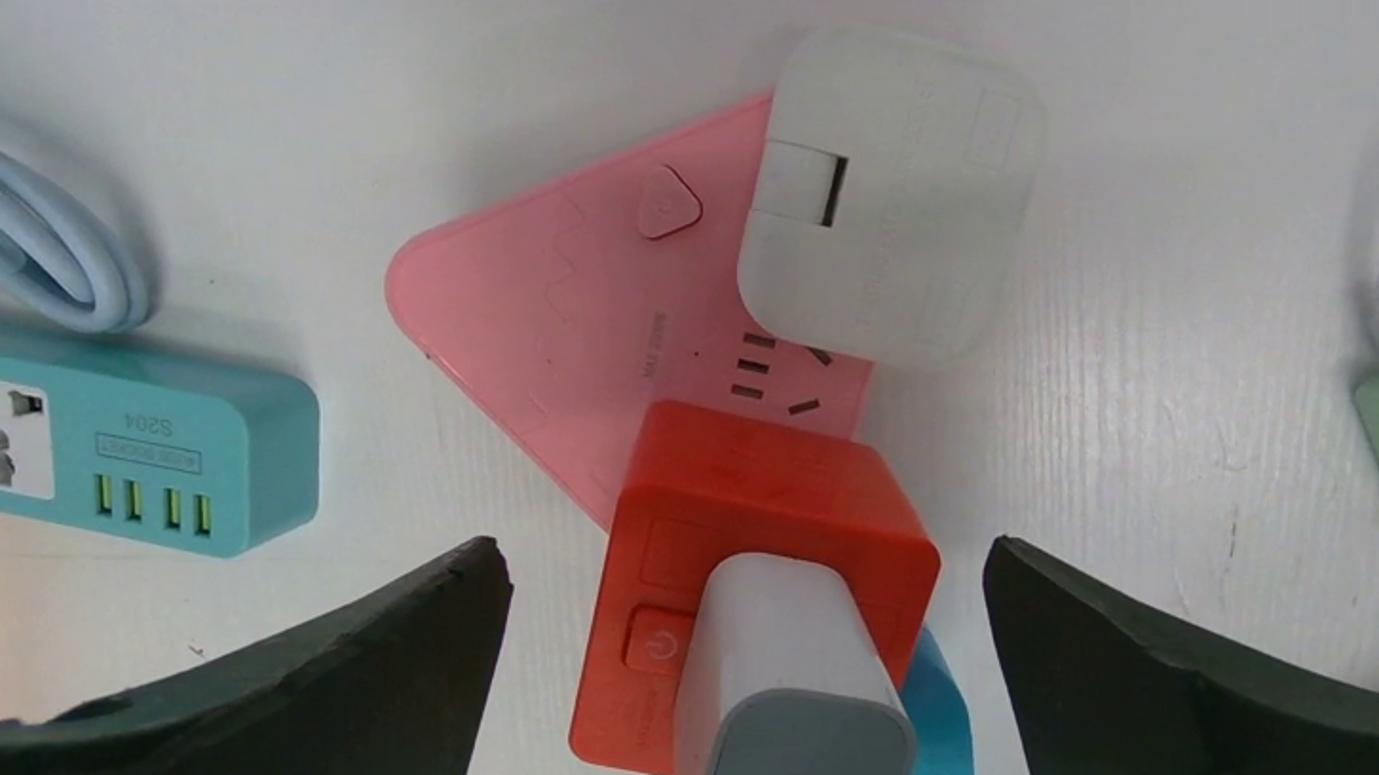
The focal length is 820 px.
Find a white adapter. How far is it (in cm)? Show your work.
Location: (906, 120)
Edges: (857, 354), (926, 41)
Size in pixels = √((926 - 857)² + (354 - 41)²) = 321 px
Actual size ≈ 6.4 cm
Depth = focal length · actual size / size in pixels = 820 · 6.4 / 321 = 16.3 cm
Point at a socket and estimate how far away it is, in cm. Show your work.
Location: (141, 443)
Edges: (110, 532), (144, 347)
Size in pixels = √((144 - 110)² + (532 - 347)²) = 188 px
Actual size ≈ 5.6 cm
Depth = focal length · actual size / size in pixels = 820 · 5.6 / 188 = 24.4 cm
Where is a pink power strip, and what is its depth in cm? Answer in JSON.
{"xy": [561, 295], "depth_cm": 19.0}
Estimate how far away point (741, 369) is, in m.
0.193
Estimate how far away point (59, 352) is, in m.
0.239
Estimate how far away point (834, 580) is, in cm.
14.1
